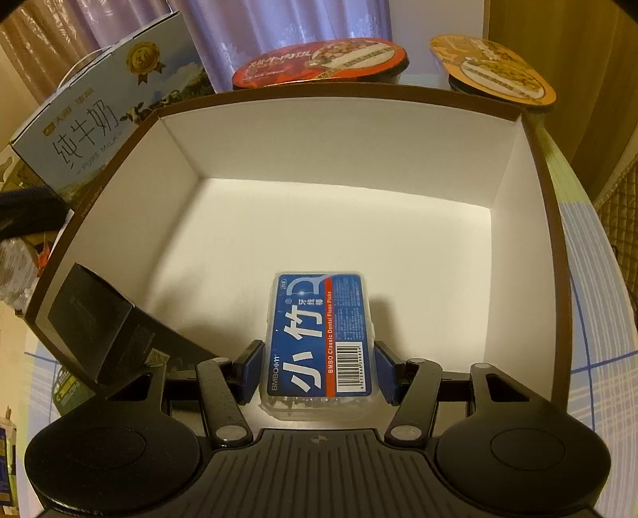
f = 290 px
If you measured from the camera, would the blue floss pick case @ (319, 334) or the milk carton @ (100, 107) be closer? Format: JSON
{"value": "blue floss pick case"}
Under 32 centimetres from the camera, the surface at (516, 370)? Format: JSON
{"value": true}
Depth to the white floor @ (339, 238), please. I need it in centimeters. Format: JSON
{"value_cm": 26.9}
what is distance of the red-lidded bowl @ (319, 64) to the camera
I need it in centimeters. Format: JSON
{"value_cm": 27.2}
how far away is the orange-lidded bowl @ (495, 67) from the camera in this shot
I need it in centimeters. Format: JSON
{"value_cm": 23.2}
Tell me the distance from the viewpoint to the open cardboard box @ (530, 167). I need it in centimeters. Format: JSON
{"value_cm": 14.6}
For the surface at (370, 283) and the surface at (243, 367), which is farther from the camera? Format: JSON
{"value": "surface at (370, 283)"}
